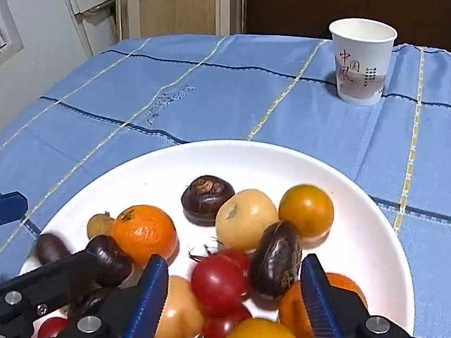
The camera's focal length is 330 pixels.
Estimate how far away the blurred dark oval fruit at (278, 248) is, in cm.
18.3
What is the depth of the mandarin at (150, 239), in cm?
21.8
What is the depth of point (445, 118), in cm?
30.7
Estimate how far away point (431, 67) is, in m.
0.38
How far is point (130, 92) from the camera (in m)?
0.44
